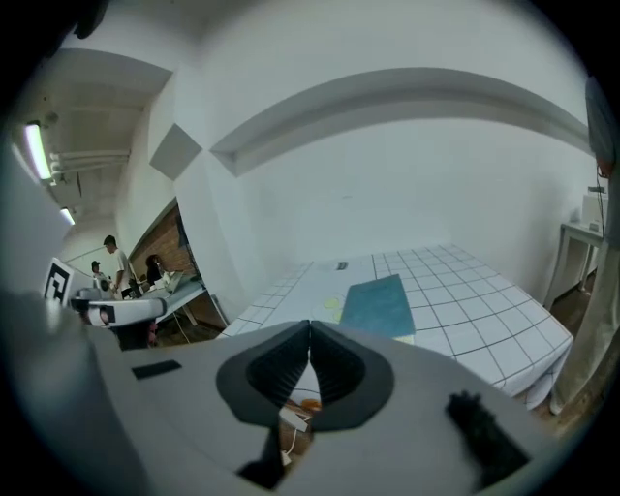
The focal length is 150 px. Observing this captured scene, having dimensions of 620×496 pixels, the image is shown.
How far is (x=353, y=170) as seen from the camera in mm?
580

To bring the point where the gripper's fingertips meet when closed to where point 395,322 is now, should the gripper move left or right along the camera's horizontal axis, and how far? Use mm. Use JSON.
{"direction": "right", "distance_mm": 178}

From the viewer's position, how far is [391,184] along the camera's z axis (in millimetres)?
550

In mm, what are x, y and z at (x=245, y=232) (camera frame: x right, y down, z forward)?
(-378, -81, 794)

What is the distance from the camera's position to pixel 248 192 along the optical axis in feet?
2.511

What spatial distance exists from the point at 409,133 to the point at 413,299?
64.7 cm

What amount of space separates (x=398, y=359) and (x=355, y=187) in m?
0.649

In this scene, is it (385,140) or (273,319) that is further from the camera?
(385,140)

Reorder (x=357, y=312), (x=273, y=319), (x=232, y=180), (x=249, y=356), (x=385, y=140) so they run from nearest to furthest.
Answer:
(x=249, y=356), (x=357, y=312), (x=273, y=319), (x=385, y=140), (x=232, y=180)

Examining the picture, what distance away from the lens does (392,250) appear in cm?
63.2

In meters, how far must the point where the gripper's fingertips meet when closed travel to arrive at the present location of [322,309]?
0.297

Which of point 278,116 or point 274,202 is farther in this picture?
point 274,202

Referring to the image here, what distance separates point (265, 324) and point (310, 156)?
686 mm

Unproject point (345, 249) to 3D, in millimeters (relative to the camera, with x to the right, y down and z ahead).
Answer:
(164, 12, 701)

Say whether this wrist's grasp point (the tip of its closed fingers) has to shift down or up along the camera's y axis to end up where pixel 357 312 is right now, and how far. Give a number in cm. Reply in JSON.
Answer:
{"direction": "down", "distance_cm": 10.1}

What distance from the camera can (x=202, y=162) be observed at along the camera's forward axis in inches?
22.77

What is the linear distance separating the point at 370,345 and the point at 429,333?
0.262m

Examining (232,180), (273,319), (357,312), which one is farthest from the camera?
(232,180)

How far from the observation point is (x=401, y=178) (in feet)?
1.737

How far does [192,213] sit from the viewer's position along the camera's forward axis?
27.65 inches

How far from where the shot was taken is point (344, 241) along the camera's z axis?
69.2 cm

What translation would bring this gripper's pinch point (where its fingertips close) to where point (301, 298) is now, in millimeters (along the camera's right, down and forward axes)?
(-24, 112, 344)

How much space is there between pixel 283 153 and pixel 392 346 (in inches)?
31.26

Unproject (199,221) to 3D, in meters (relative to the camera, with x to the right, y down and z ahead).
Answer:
(-0.632, -0.144, 0.698)

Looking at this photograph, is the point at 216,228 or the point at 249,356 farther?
the point at 216,228

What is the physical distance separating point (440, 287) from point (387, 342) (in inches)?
15.55

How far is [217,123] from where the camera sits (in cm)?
52.5
